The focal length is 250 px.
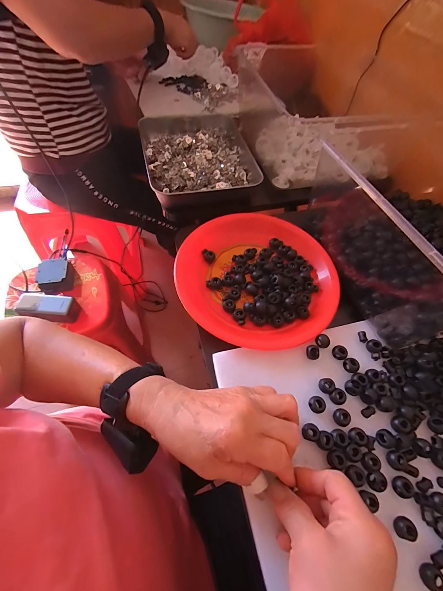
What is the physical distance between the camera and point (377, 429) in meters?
0.274

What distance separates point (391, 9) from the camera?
474mm

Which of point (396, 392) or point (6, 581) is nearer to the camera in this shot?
point (6, 581)

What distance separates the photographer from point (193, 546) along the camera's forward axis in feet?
1.143

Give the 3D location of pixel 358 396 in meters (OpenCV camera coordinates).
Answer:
(0.158, 0.116, 0.291)

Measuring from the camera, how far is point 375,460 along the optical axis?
0.252 m

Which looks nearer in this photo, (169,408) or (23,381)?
(169,408)

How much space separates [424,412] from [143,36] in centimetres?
81.2

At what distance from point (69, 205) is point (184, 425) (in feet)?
2.575

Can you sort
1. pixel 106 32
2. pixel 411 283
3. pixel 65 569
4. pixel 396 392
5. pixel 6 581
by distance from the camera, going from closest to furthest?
pixel 6 581 → pixel 65 569 → pixel 396 392 → pixel 411 283 → pixel 106 32

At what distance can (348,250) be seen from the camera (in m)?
0.382

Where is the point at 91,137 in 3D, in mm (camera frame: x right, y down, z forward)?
(-348, -422, 673)

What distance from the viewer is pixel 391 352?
32.1 cm

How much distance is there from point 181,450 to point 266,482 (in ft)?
0.275

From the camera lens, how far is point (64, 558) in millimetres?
178

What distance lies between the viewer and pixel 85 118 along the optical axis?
658 millimetres

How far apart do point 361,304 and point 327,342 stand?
8.5 centimetres

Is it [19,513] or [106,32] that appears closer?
[19,513]

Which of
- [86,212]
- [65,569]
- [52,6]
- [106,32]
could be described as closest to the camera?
[65,569]

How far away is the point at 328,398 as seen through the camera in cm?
28.9

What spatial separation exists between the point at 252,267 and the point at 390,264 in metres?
0.197

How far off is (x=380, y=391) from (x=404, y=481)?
0.274ft

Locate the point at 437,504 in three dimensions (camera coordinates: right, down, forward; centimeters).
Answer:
(20.5, 19.9, 24.0)
